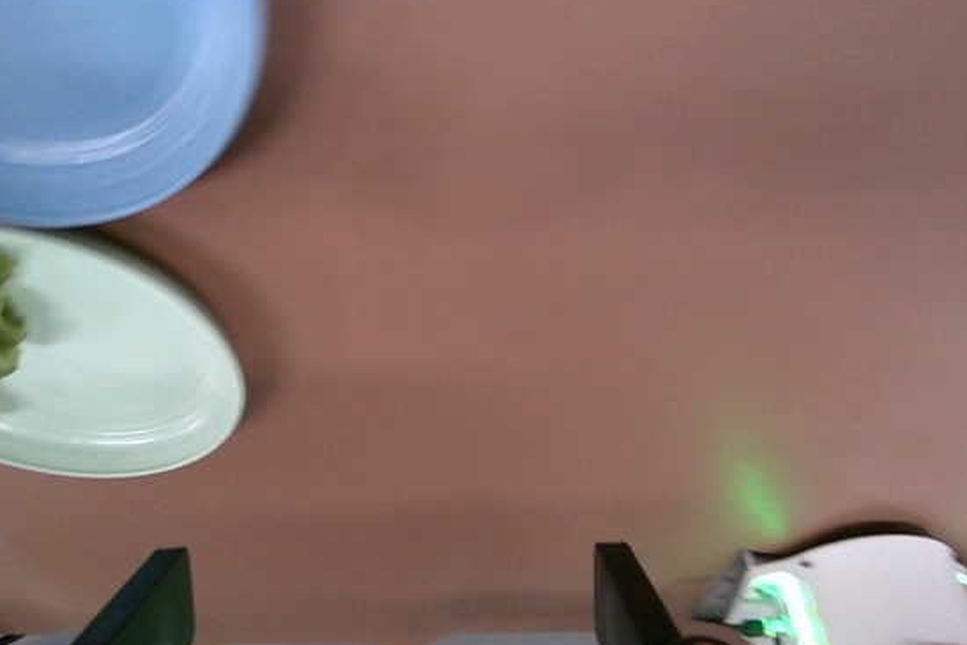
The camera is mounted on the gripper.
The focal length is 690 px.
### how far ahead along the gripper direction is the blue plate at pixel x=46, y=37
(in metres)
around 0.096 m

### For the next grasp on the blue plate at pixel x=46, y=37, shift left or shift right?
left

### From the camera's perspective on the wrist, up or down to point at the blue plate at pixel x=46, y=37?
up

